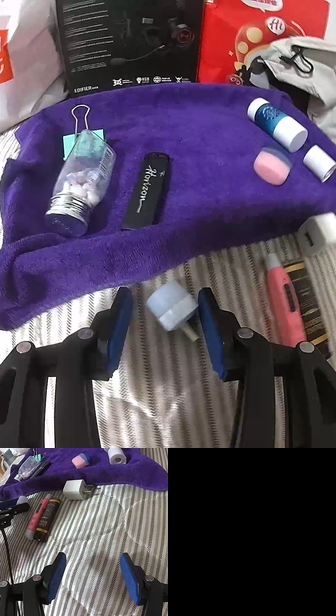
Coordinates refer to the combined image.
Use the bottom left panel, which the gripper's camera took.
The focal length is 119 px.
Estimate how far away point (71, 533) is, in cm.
16.6
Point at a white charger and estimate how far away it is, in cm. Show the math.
Pixel: (74, 489)
Endpoints: (79, 479), (79, 500)
Size in the image = 500 - 479 = 21 px
True size ≈ 3.2 cm
Depth = focal length * true size / size in the image = 119 * 3.2 / 21 = 18.1 cm
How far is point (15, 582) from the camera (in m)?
0.16
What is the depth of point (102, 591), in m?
0.12
